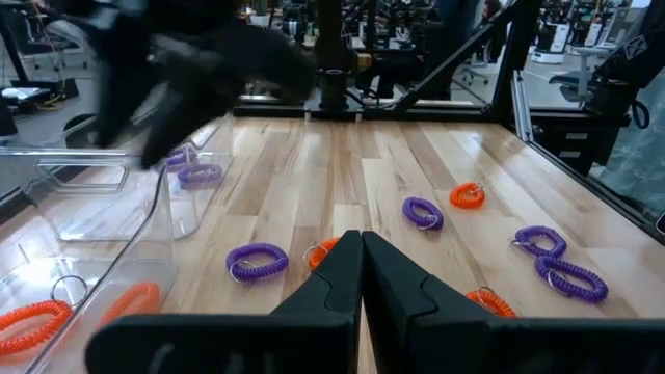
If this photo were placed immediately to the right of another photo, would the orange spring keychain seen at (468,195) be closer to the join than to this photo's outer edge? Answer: no
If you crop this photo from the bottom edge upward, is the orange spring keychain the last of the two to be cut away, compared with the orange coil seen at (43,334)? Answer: yes
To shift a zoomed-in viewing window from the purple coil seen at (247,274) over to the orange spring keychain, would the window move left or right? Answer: right
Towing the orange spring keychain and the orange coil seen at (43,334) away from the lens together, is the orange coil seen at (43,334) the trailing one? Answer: yes
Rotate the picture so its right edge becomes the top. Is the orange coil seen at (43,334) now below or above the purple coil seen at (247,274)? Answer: below
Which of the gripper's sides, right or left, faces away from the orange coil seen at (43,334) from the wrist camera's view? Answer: right
